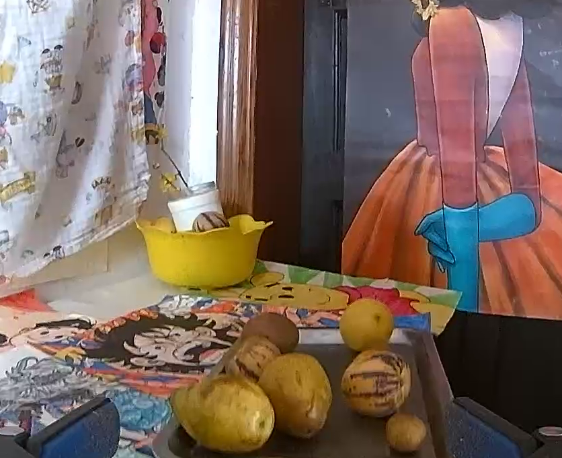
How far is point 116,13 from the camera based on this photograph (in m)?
0.723

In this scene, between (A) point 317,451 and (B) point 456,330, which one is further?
(B) point 456,330

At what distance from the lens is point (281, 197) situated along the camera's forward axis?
1.024m

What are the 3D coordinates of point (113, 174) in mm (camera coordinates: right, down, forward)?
(-255, -87, 739)

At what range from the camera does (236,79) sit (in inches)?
35.17

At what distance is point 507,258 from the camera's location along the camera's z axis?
946mm

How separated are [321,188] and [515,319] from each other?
498 mm

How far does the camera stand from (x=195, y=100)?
93.5cm

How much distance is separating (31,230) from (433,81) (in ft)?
2.600

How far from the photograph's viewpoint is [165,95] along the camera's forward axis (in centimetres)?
87.8

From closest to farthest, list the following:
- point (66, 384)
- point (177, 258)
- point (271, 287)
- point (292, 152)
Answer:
point (66, 384)
point (177, 258)
point (271, 287)
point (292, 152)

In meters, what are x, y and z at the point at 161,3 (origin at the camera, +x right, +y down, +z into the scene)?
(-0.215, -0.413, 0.830)

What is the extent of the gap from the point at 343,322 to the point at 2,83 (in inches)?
19.20

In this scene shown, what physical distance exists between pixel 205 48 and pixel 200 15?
7.3cm

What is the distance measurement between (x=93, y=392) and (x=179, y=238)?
35.1 cm

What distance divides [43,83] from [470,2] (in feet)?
2.698

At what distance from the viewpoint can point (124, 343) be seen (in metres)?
0.522

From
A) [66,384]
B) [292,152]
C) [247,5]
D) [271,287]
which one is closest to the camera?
[66,384]

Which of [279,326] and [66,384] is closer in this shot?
[66,384]

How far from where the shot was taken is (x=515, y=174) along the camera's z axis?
3.031ft

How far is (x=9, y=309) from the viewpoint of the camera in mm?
590

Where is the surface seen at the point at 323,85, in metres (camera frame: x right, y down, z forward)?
(0.091, -0.312, 1.065)
